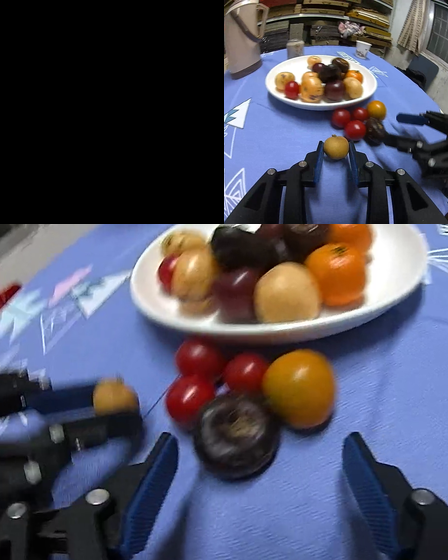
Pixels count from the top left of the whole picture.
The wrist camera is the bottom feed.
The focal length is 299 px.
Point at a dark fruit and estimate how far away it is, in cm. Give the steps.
Location: (237, 434)
Edges: (210, 402), (264, 469)
Span in pixels = √((264 - 210)² + (469 - 402)²) = 86 px
Actual span ≈ 4.1 cm
Depth = focal length · actual span / span in pixels = 299 · 4.1 / 86 = 14.3 cm
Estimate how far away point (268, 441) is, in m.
0.14
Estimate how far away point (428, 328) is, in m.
0.18
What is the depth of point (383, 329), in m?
0.19
